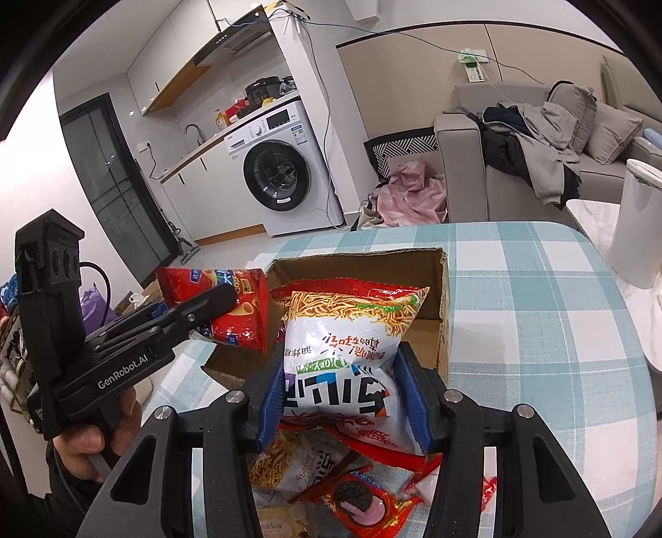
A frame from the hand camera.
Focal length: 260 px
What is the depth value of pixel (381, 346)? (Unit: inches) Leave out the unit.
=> 4.0
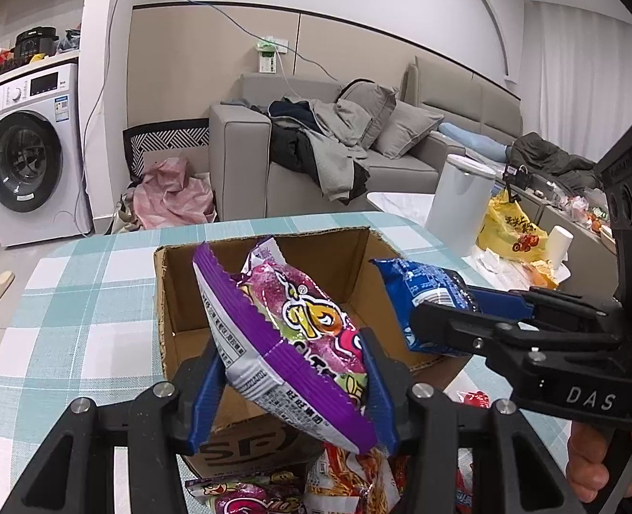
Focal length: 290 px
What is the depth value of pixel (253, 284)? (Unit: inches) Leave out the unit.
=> 4.7
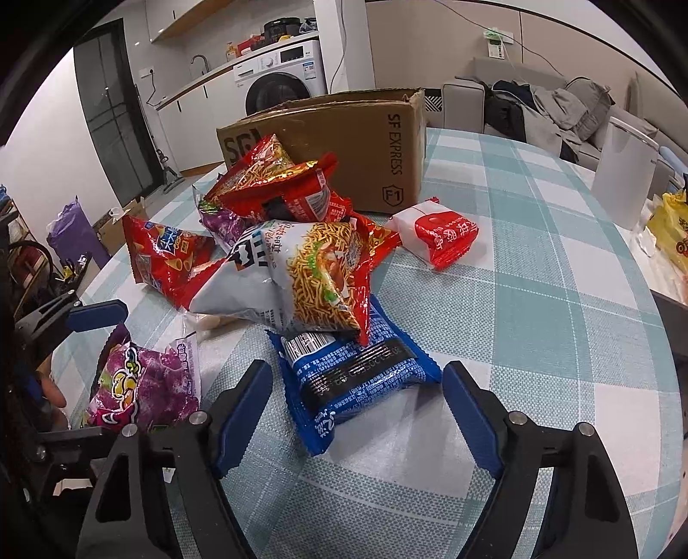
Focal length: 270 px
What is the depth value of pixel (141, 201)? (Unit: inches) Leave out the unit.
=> 43.8
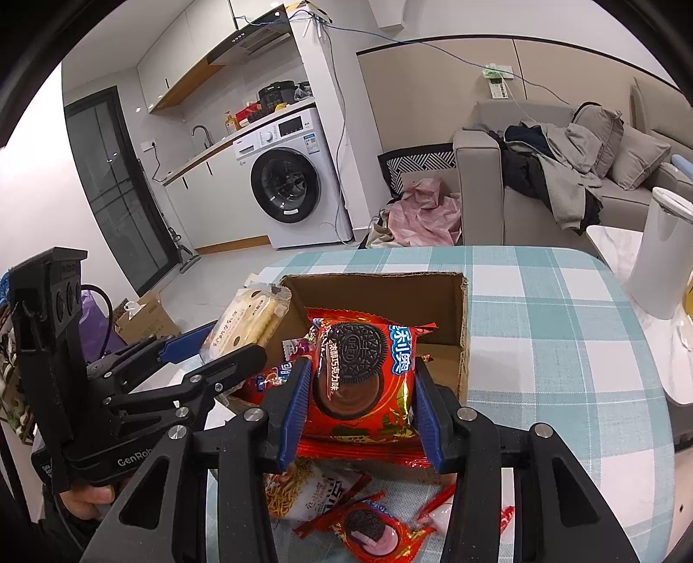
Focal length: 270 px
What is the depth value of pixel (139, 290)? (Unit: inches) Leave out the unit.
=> 78.7
